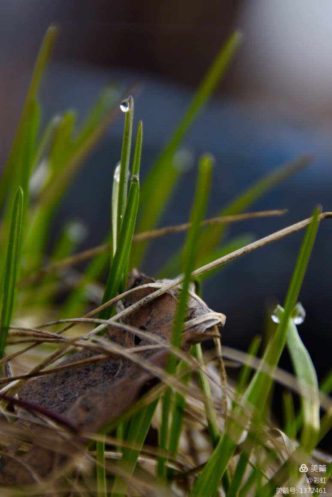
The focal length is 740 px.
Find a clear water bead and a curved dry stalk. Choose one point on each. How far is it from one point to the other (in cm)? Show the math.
Clear water bead: pixel (294, 314), depth ≈ 9.7 cm
Curved dry stalk: pixel (149, 236), depth ≈ 11.3 cm
Gap in the image plane ≈ 2.2 cm
Depth gap = 11.3 − 9.7 = 1.6 cm
Distance = √(gap in the image plane² + depth gap²) = √(2.2² + 1.6²) = 2.7 cm
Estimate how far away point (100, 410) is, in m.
0.074
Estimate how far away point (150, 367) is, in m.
0.074
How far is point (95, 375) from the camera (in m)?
0.081
